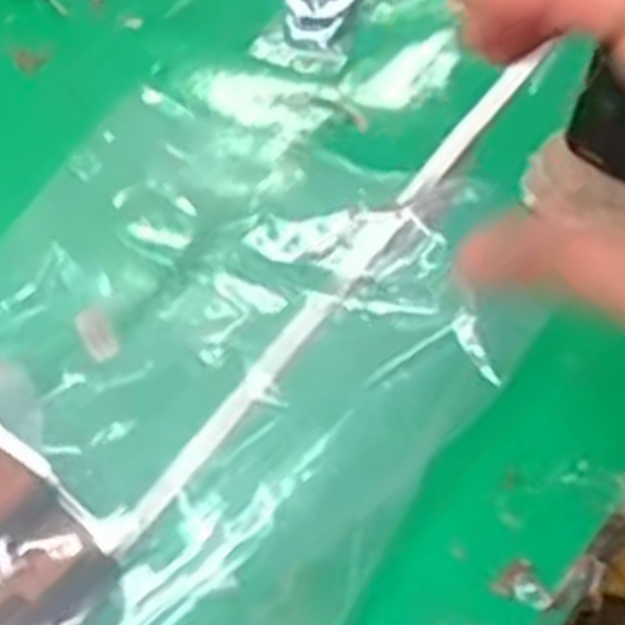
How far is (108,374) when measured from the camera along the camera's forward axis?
21.48 inches

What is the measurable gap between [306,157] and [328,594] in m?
0.208

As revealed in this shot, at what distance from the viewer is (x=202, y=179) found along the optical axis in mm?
579

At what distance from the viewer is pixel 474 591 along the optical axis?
48.5 centimetres

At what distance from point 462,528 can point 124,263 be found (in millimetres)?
182

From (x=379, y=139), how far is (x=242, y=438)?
6.55 inches

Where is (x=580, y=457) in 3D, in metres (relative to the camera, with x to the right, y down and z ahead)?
(0.103, 0.056, 0.508)

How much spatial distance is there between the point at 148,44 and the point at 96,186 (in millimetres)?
117

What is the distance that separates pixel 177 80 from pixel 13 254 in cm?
13.0

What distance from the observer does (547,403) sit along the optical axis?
1.679 ft

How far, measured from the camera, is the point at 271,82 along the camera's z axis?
61.9 cm

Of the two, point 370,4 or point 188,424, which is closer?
point 188,424

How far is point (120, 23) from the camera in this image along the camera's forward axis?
0.646 meters

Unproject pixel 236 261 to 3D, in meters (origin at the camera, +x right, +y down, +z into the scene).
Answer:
(-0.033, -0.022, 0.563)

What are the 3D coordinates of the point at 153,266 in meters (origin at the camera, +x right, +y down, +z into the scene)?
(-0.068, -0.020, 0.559)

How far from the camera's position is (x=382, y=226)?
1.766ft

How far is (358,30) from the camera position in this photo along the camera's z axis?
24.55 inches

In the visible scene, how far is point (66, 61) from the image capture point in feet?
2.075

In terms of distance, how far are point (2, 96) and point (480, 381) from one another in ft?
0.959
